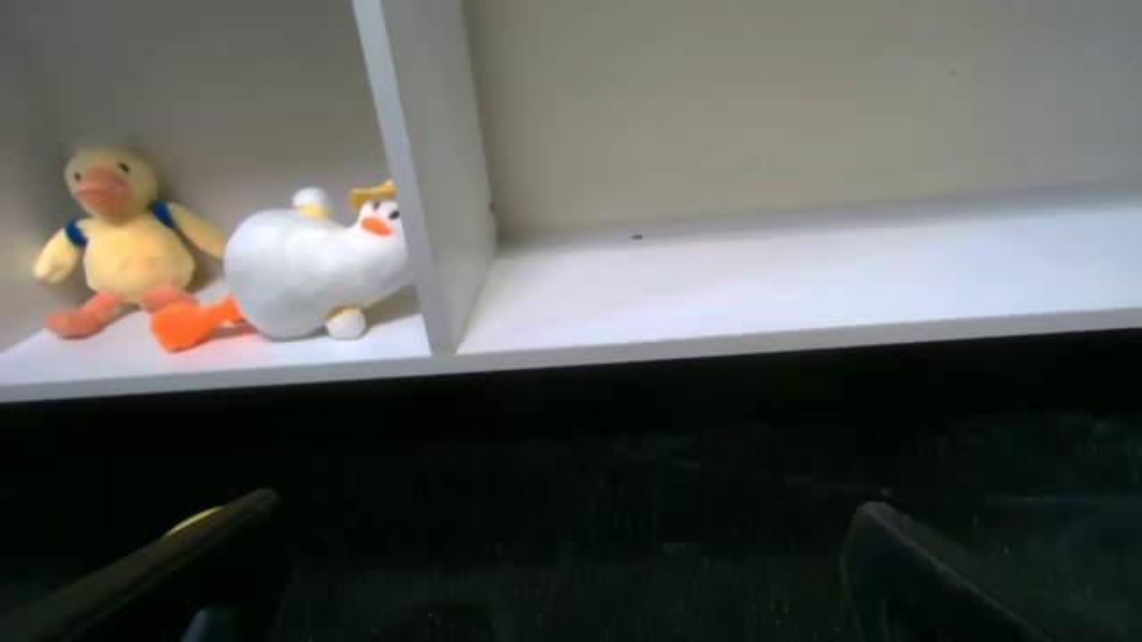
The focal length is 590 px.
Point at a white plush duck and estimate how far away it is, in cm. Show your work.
Position in the image: (314, 268)
Edge pixels: (273, 210), (282, 338)
Apparent size = √((282 − 273)² + (338 − 210)²) = 128 px
True size ≈ 7.5 cm
Distance from the camera = focal length × true size / apparent size = 590 × 7.5 / 128 = 34.6 cm
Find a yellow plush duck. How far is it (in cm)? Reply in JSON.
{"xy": [129, 243], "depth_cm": 39.5}
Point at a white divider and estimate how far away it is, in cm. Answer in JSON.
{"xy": [414, 38], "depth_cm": 28.9}
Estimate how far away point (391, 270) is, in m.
0.333
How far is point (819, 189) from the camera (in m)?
0.465
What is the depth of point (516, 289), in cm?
38.6
